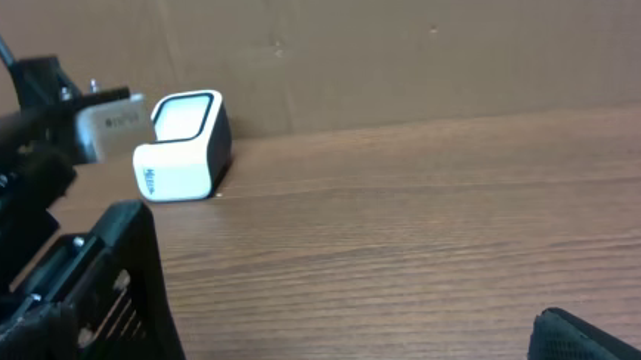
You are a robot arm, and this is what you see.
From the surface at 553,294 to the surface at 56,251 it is 31 centimeters.
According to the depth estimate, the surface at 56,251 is 15 centimeters from the camera.
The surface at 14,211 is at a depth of 14 centimeters.
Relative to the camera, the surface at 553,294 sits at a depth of 34 centimeters.
